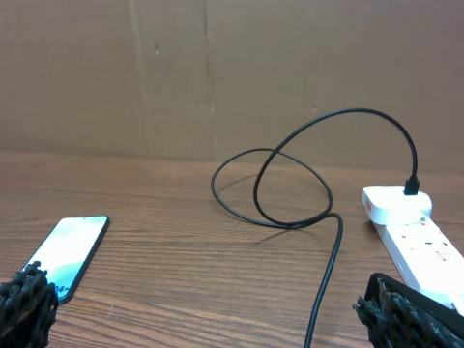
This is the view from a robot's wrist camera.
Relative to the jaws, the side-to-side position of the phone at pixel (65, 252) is nineteen centimetres to the left.
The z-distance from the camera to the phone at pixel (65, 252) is thirty-nine centimetres.
